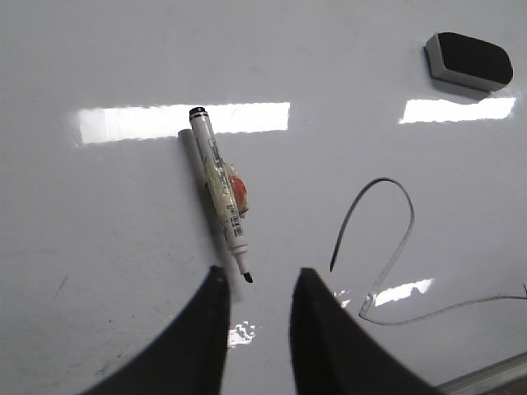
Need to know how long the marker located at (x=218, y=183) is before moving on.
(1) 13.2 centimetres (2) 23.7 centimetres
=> (1) 13.2 centimetres
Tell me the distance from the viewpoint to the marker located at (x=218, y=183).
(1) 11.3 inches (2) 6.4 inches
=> (1) 11.3 inches
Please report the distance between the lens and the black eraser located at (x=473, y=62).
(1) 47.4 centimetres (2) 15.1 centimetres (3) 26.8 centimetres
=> (1) 47.4 centimetres
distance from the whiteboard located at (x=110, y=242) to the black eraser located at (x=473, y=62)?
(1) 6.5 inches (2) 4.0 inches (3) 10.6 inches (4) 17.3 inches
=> (4) 17.3 inches
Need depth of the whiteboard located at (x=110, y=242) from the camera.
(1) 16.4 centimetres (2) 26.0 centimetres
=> (2) 26.0 centimetres
